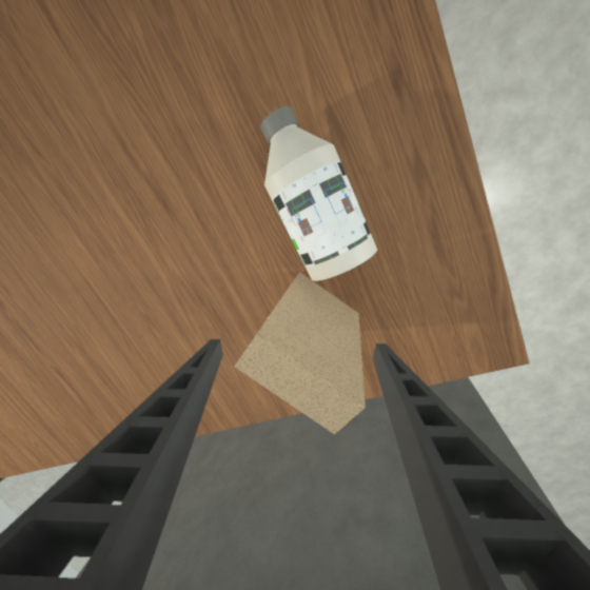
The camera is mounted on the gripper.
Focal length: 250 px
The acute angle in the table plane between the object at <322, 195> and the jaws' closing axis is 62°.
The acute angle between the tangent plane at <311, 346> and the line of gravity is 0°.
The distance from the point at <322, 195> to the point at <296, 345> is 11.7 centimeters.
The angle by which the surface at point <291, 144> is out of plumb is 51°.
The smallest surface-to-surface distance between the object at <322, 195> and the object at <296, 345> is 1.4 centimeters.
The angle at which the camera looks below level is 66°.
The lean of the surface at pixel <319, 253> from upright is 72°.
